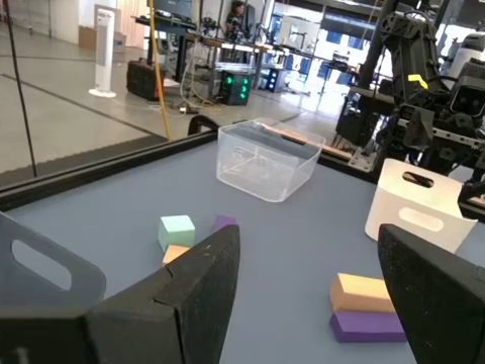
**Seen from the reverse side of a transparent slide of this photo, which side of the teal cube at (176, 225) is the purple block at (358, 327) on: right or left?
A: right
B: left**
B

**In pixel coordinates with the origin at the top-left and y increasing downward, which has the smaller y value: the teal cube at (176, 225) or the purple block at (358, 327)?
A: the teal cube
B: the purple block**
A

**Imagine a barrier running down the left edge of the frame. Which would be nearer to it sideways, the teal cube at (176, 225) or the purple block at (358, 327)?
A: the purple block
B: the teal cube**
B

